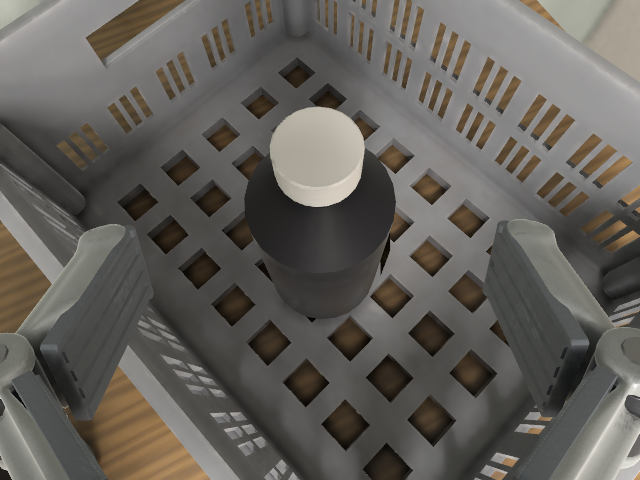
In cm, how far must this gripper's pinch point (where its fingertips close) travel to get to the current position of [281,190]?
10.8

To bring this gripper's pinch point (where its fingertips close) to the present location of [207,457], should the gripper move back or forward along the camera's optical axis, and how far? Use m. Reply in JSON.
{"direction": "forward", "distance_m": 0.072}

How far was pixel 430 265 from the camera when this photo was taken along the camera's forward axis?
16.18 inches

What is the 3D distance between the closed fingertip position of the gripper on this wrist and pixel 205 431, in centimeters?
12.4

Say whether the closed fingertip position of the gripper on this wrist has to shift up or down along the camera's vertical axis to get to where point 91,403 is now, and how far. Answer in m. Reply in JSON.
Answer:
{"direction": "down", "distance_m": 0.031}

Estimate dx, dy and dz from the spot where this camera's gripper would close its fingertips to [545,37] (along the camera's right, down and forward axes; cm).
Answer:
(13.2, -12.3, 14.5)

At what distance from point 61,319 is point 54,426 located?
0.027 meters

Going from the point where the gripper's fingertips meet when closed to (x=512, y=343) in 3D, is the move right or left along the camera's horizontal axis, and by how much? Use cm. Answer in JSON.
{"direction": "right", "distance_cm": 4.8}

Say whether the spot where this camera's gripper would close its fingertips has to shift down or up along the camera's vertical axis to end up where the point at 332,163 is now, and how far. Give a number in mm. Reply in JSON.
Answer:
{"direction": "up", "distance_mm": 38}

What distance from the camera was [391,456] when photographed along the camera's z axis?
362mm

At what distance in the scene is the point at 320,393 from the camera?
367mm

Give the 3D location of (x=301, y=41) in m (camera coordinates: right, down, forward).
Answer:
(-0.018, -0.196, 0.477)

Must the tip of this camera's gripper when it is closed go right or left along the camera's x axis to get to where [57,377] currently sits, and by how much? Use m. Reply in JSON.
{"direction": "left", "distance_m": 0.053}

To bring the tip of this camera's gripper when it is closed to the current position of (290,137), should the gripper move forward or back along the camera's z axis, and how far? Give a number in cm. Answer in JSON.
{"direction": "forward", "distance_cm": 7.8}

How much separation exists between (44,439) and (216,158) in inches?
14.83

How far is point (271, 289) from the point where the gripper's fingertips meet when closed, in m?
0.263

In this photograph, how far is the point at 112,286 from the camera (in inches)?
4.56

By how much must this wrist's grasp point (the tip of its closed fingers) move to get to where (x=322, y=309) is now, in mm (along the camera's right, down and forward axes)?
(3, 45, 209)

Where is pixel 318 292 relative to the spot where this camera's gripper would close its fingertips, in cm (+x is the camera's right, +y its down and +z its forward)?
(0.0, 2.7, 15.8)

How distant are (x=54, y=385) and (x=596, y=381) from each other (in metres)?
0.109
